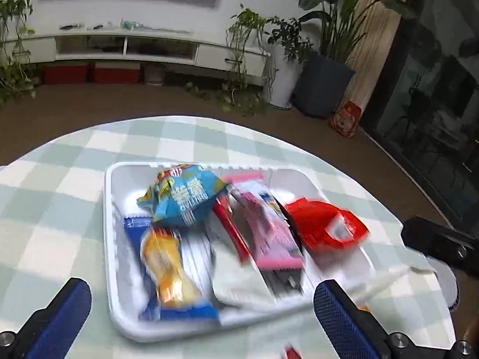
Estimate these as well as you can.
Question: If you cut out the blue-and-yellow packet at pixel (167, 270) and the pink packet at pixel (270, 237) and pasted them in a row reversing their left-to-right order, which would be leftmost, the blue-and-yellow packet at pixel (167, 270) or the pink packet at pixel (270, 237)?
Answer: the pink packet

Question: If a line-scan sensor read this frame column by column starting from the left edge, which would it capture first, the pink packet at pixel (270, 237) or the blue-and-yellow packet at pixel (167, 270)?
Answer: the blue-and-yellow packet

